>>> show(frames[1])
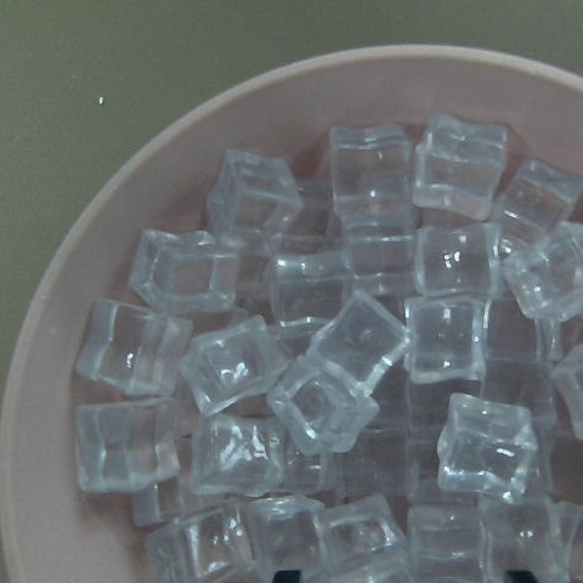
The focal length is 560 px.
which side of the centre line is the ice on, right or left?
left
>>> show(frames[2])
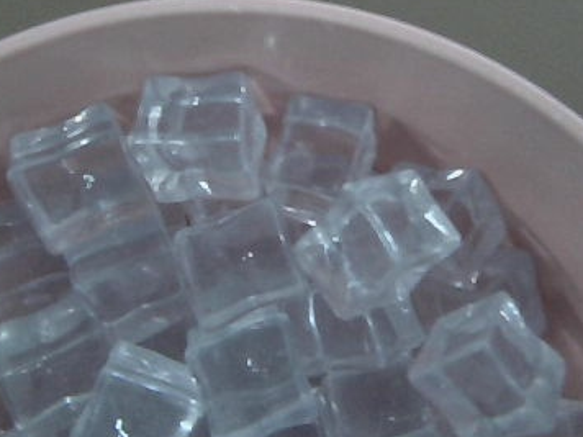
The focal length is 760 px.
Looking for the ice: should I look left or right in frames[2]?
right
